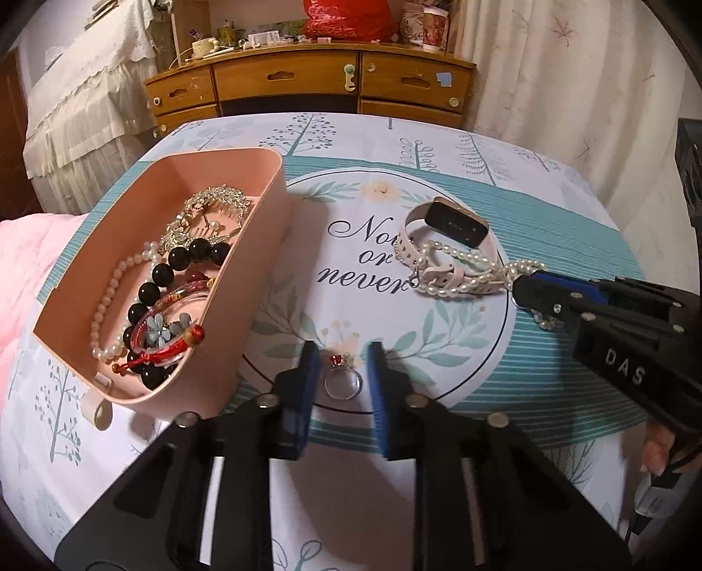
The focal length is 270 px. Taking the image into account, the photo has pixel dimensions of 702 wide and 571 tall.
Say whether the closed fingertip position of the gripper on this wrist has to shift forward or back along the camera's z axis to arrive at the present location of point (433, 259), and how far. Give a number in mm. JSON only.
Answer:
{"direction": "forward", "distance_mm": 40}

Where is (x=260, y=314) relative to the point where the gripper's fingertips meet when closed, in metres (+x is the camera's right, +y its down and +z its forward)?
(-0.046, -0.013, 0.015)

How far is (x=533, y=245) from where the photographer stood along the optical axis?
183 mm

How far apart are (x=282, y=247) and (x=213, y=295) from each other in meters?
0.083

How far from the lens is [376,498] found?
3.53 inches

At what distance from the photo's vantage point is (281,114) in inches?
13.05

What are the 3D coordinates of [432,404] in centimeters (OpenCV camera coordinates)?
(2.7, 4.0, 7.3)

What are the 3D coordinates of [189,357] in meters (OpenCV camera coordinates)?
(-0.054, 0.029, 0.081)

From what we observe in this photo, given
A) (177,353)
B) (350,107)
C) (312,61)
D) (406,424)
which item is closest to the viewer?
(406,424)

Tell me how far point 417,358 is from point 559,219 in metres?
0.224

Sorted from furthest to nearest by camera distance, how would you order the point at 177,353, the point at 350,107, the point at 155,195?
1. the point at 350,107
2. the point at 155,195
3. the point at 177,353

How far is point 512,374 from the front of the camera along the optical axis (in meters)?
0.123

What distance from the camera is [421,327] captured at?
14.2cm

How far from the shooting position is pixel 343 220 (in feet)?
0.627

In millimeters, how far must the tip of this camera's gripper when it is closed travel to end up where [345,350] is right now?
5

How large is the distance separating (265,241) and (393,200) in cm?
11.0

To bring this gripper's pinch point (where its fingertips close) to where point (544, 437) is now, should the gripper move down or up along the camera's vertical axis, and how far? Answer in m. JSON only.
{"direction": "down", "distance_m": 0.055}

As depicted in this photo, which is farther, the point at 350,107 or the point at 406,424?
the point at 350,107

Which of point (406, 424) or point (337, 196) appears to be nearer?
point (406, 424)

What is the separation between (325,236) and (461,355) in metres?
0.115

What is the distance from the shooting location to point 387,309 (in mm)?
149

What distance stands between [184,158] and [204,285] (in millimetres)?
120

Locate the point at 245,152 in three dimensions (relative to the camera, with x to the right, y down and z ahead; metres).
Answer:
(-0.073, -0.090, 0.174)

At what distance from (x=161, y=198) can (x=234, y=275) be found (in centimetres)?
14.6

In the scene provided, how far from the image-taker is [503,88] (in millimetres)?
449

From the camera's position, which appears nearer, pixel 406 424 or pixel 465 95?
pixel 406 424

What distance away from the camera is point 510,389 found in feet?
0.386
